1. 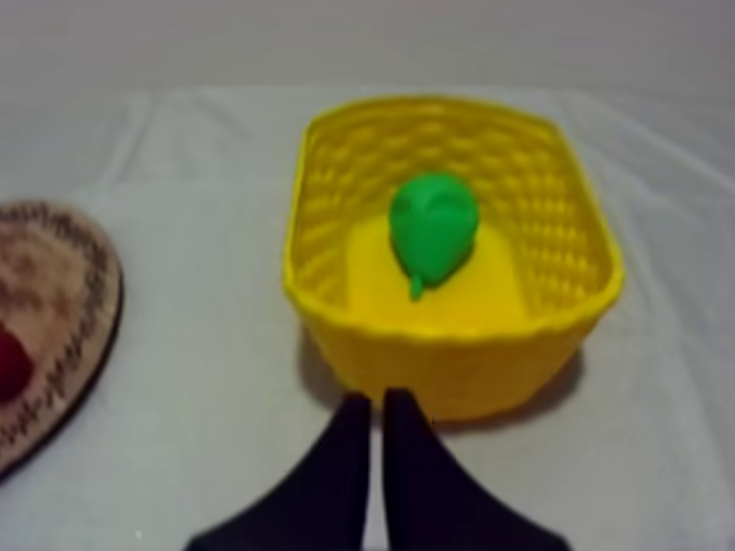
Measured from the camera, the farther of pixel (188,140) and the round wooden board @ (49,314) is pixel (188,140).
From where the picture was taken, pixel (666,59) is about 60 centimeters away.
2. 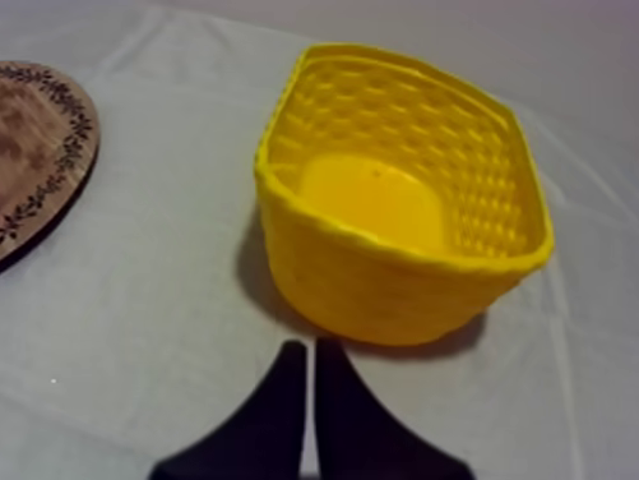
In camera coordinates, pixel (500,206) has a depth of 35 centimeters.
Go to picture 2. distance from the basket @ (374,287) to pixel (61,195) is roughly 23 centimeters
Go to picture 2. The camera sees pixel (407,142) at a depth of 42 centimeters.
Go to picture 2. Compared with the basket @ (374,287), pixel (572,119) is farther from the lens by 37 centimeters.
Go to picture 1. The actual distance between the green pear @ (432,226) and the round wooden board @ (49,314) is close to 29 centimeters.
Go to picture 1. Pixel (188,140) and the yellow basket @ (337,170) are 22 centimeters apart.
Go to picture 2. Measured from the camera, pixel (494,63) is 59 centimeters away.
